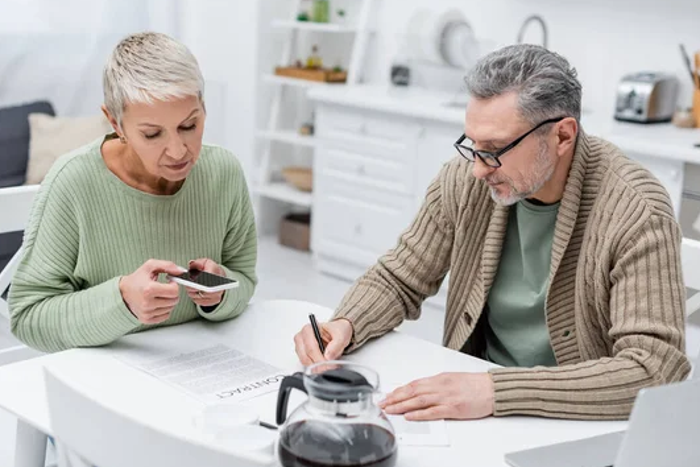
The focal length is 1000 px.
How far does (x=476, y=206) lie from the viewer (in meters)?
2.01

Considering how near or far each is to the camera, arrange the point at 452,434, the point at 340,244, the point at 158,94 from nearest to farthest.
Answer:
the point at 452,434 → the point at 158,94 → the point at 340,244

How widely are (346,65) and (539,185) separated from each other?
140 inches

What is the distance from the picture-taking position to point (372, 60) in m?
5.15

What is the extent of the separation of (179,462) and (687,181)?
2.75 metres

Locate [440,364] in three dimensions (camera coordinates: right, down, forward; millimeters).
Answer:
(161, 233, 1778)

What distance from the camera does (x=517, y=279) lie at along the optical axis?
2.01 metres

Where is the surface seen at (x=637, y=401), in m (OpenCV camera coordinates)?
(0.34, 0.20, 1.20)

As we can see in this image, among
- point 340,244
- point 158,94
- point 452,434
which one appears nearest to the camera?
point 452,434

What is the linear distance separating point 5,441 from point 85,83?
3.44m

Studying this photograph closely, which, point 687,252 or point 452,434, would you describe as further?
point 687,252

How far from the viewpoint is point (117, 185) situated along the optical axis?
1.90 metres

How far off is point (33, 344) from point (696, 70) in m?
2.89

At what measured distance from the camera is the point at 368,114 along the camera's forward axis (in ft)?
14.6

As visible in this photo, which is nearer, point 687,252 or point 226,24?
point 687,252

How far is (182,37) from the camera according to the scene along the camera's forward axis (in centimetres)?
540

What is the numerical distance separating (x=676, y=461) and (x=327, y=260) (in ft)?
11.7

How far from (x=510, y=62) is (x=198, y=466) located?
1.01m

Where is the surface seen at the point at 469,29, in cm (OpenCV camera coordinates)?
(54, -91, 451)

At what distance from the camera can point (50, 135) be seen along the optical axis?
14.9 ft

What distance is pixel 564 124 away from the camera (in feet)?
6.00

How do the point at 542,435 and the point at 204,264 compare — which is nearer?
the point at 542,435

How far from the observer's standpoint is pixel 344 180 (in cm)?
460
